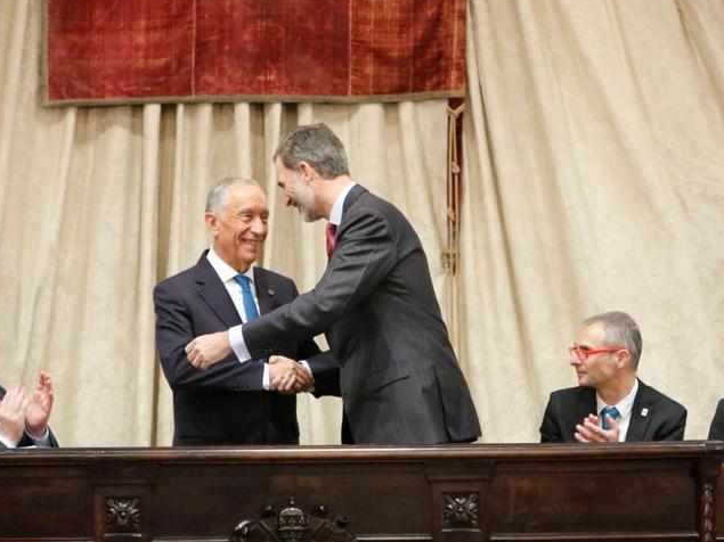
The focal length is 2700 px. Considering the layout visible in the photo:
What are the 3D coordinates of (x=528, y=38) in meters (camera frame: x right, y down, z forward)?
(0.71, -0.99, 11.49)

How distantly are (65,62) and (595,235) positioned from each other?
8.02 ft

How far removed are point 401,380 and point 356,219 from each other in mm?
511

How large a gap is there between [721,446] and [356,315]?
164 cm

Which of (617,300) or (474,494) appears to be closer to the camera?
(474,494)

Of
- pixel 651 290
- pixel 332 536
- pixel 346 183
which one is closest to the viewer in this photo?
pixel 332 536

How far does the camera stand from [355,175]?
11610 mm

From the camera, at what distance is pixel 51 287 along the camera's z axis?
11.6m

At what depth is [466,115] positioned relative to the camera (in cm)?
1173

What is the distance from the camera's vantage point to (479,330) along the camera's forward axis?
1144 cm

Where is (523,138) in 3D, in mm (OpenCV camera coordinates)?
(695, -570, 11562)

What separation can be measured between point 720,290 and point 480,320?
40.0 inches

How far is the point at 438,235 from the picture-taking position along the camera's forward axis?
1161cm

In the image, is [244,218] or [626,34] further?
[626,34]

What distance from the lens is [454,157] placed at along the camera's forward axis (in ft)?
38.2

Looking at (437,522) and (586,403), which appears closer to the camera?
(437,522)

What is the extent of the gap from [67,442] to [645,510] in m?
4.83

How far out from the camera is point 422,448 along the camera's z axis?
700 cm

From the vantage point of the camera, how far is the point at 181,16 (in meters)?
11.7

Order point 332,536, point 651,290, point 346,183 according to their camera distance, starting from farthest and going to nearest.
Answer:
point 651,290 > point 346,183 > point 332,536

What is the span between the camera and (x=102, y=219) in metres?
11.7

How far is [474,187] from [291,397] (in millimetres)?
2959

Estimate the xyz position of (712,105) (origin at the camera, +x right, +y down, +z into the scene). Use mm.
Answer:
(1488, -705, 11460)
